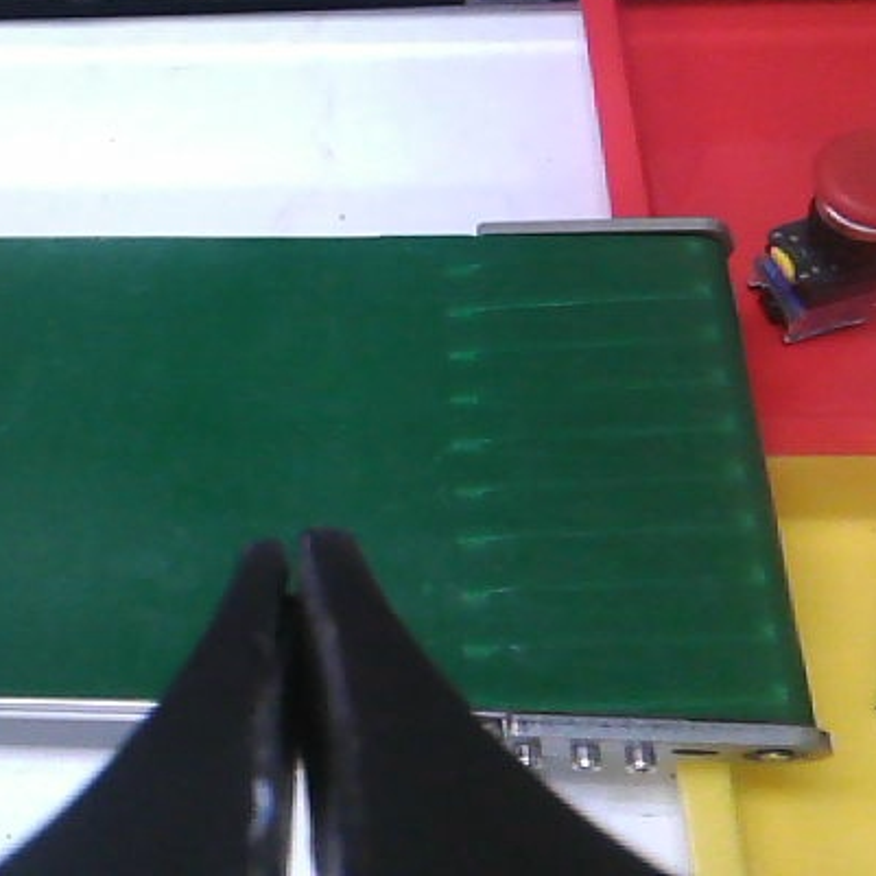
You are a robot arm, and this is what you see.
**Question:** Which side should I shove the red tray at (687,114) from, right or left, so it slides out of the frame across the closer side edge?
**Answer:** left

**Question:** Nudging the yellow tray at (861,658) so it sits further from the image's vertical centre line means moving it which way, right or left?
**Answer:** right

